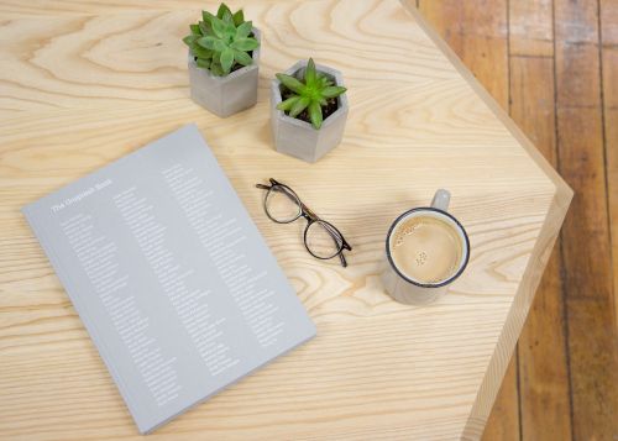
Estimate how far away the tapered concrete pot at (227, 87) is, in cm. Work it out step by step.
Opposite edges: (193, 101), (259, 45)
True size ≈ 12.0 cm
Size in the image = √((259 - 193)² + (101 - 45)²) = 87 px
Focal length ≈ 720 px
Depth = focal length · true size / size in the image = 720 · 12.0 / 87 = 99.3 cm
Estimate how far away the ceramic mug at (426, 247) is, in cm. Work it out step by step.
Opposite edges: (435, 192), (435, 301)
True size ≈ 14.0 cm
Size in the image = 301 - 192 = 109 px
Depth = focal length · true size / size in the image = 720 · 14.0 / 109 = 92.5 cm
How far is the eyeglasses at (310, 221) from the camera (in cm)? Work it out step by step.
Opposite edges: (255, 184), (347, 264)
True size ≈ 17.1 cm
Size in the image = √((347 - 255)² + (264 - 184)²) = 122 px
Depth = focal length · true size / size in the image = 720 · 17.1 / 122 = 100.9 cm
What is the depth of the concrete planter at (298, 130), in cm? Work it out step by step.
Opposite edges: (307, 61), (307, 162)
True size ≈ 13.6 cm
Size in the image = 162 - 61 = 101 px
Depth = focal length · true size / size in the image = 720 · 13.6 / 101 = 97.0 cm
